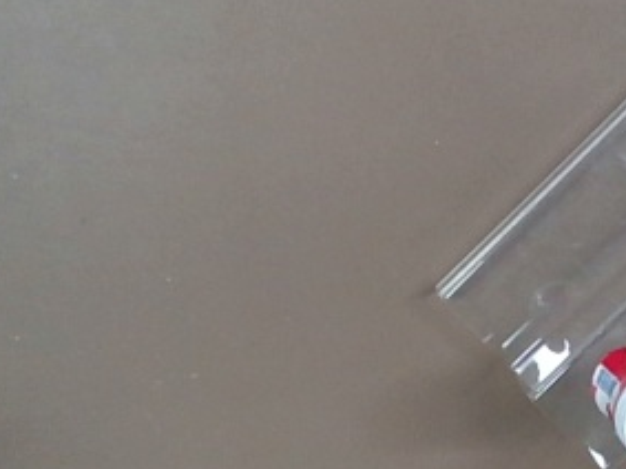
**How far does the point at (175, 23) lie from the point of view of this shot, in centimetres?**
61.7 cm.

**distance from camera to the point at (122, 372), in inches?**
25.6 in.

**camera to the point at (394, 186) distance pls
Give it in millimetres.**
615 mm.

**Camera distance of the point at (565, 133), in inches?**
23.6 in.

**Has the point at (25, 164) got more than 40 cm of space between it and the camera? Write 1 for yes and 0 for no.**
1

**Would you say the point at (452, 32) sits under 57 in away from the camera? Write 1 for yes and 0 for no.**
1

